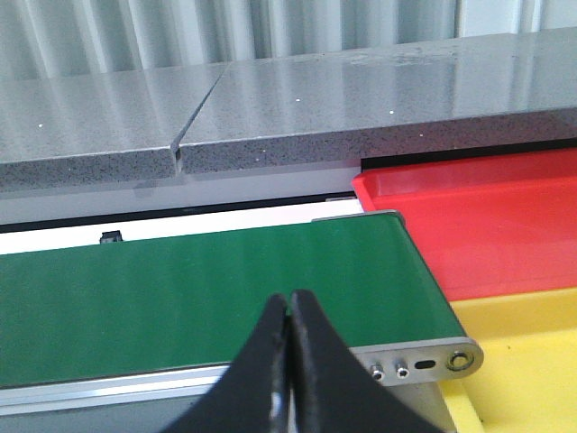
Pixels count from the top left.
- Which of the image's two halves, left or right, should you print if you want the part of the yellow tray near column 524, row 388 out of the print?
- Left.
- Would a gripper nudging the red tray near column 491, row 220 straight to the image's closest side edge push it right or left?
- Right.
